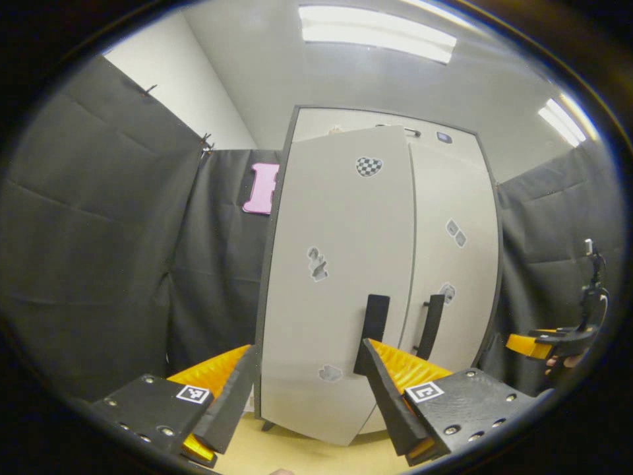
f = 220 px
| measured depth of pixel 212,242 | 978 millimetres. |
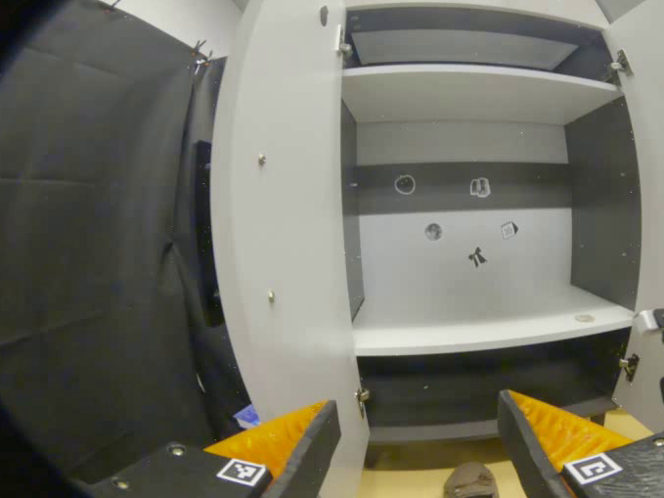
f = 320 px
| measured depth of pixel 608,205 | 401 millimetres. |
